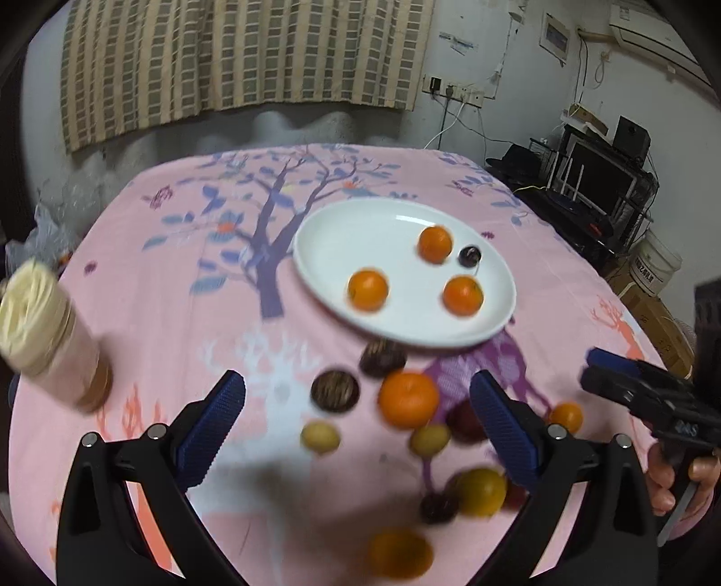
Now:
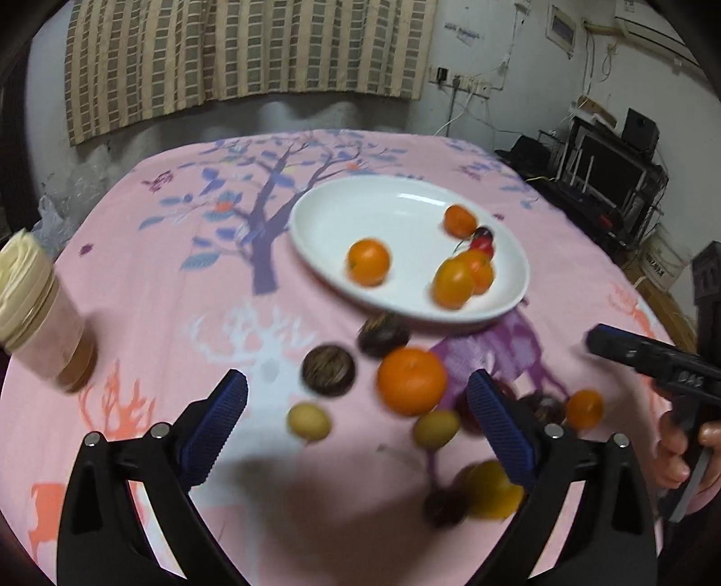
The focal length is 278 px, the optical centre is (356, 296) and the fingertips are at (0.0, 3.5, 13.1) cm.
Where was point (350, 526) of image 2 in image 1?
[356, 526]
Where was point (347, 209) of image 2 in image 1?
[346, 233]
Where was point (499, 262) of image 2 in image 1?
[488, 283]
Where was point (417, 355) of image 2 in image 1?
[413, 376]
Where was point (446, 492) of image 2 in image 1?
[439, 495]
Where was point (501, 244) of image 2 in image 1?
[491, 265]
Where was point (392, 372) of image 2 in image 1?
[391, 391]
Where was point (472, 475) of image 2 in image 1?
[461, 481]
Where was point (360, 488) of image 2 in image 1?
[365, 493]
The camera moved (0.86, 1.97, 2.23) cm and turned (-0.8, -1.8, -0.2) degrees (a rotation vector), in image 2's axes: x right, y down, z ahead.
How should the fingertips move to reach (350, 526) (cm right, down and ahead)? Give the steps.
Same point in image 1: (356, 526)
Lens distortion: too large to triangulate
Estimated depth ≈ 11.7 cm
Right of the camera ≈ -0.4 cm
Down from the camera ≈ 13.0 cm
Offset = (right, down, depth) - fingertips = (-0.4, 13.0, 11.7) - (0.0, 3.5, 13.1) = (-0.4, 9.5, -1.4) cm
Between the fingers? no
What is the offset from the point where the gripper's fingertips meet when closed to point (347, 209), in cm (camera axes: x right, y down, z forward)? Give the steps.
Same point in image 1: (346, 233)
Lens distortion: too large to triangulate
Estimated depth ≈ 32.5 cm
Right of the camera ≈ -1.1 cm
Down from the camera ≈ -10.6 cm
Offset = (right, down, depth) - fingertips = (-1.1, -10.6, 32.5) - (0.0, 3.5, 13.1) = (-1.1, -14.1, 19.4) cm
Between the fingers? no
